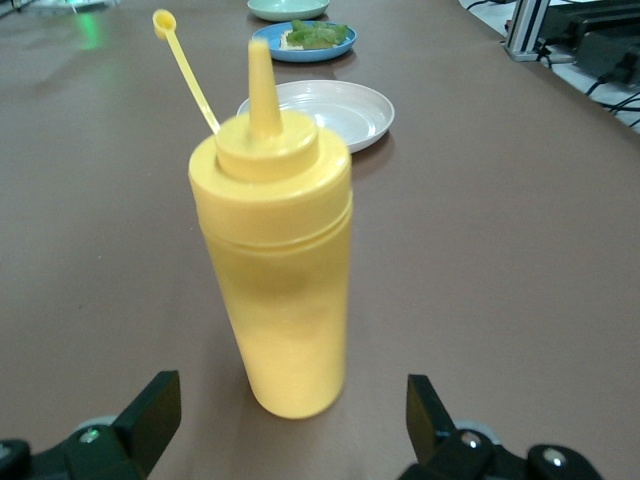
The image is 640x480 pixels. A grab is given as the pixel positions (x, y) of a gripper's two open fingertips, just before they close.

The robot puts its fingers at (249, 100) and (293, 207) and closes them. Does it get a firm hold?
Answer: Yes

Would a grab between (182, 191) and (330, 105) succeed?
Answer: Yes

